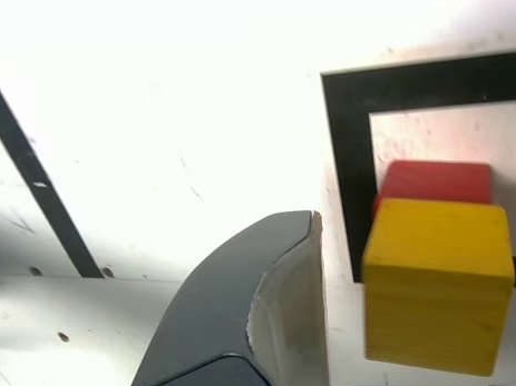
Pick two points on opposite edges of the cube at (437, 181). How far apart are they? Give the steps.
Real size ≈ 4.2 cm
Opposite edges: (381, 187), (489, 177)
Size in pixels = sqrt((489 - 381)^2 + (187 - 177)^2) = 108 px
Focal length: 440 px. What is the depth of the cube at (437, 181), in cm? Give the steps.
Depth = focal length * real size / size in pixels = 440 * 4.2 / 108 = 17.1 cm
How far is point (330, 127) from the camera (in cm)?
18.7
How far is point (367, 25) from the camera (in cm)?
16.0
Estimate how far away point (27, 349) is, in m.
0.37
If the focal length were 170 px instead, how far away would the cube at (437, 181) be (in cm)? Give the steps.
Depth = focal length * real size / size in pixels = 170 * 4.2 / 108 = 6.6 cm
